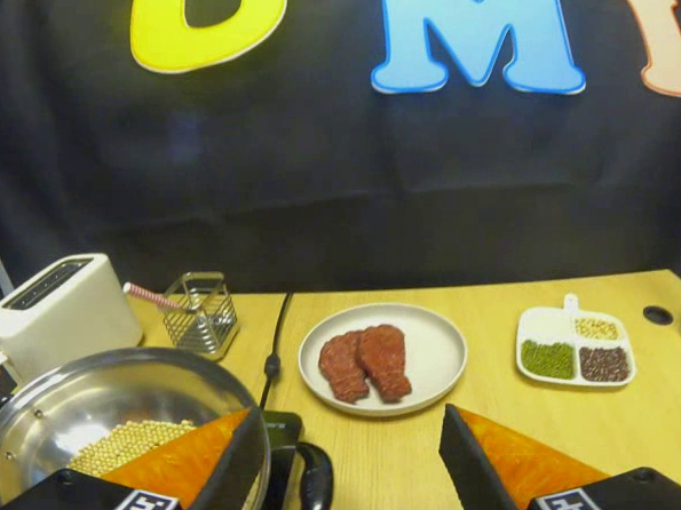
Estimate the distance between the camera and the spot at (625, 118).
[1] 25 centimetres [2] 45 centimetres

2

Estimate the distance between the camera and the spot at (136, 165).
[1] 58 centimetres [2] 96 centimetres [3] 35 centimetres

1

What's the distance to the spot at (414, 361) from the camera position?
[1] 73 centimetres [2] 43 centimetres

2

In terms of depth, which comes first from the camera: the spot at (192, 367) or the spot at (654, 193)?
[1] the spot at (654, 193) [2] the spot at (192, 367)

2

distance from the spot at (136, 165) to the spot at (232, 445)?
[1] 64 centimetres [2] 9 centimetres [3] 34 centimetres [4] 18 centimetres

1

